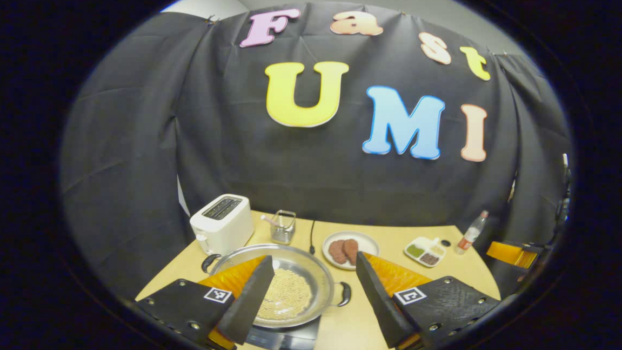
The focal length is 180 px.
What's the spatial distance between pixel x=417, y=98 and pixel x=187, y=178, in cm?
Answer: 123.1
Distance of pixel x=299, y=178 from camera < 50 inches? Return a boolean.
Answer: True
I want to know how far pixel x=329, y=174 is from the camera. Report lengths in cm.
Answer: 69.0
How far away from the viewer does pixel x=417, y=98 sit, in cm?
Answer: 51.7
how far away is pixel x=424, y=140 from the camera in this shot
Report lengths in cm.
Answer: 57.6
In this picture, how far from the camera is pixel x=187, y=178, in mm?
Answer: 820
